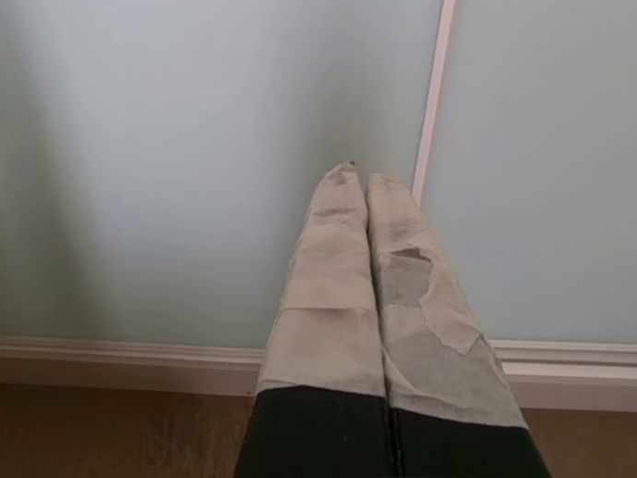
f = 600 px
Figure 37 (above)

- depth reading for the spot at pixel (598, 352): 88.7 cm.
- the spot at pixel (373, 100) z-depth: 65.9 cm.
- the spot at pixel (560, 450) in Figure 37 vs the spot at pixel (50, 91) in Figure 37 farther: The spot at pixel (560, 450) in Figure 37.
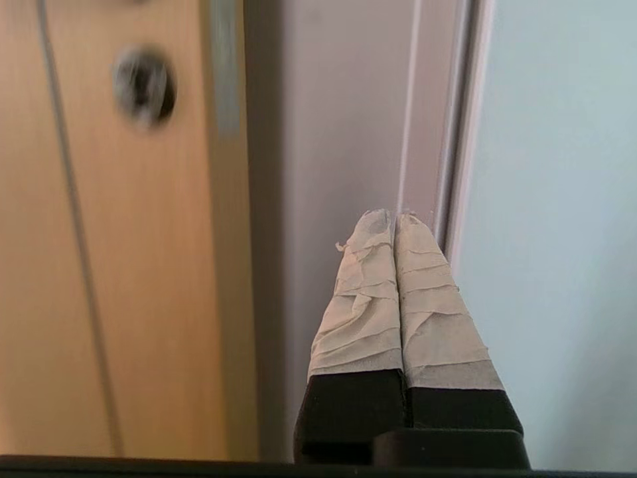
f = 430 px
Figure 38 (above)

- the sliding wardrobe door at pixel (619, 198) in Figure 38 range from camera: 48.8 cm.
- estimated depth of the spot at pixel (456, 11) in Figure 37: 59.9 cm.
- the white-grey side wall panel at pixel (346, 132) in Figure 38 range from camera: 52.0 cm.
